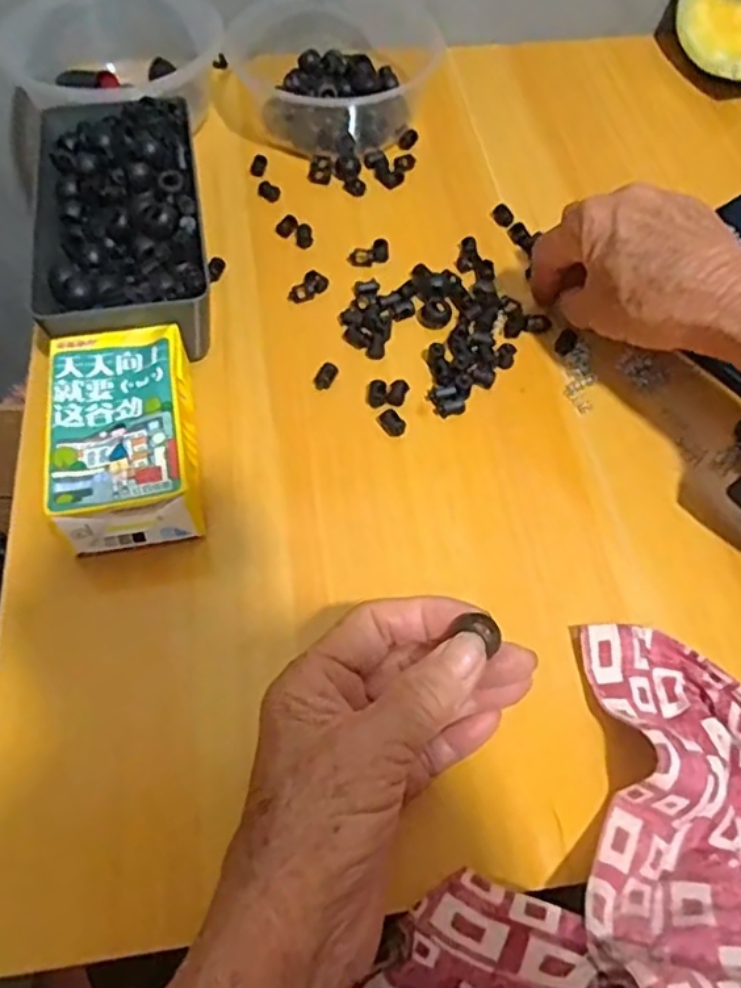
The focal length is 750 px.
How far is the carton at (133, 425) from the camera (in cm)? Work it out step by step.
Edges: (123, 329), (123, 549)
Physical span ≈ 10.8 cm
Span in the image = 549 − 329 = 220 px
Distance = focal length × physical span / span in the image = 750 × 10.8 / 220 = 36.8 cm
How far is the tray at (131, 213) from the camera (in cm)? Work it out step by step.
Edges: (119, 104), (119, 330)
Physical span ≈ 13.1 cm
Span in the image = 330 − 104 = 226 px
Distance = focal length × physical span / span in the image = 750 × 13.1 / 226 = 43.5 cm
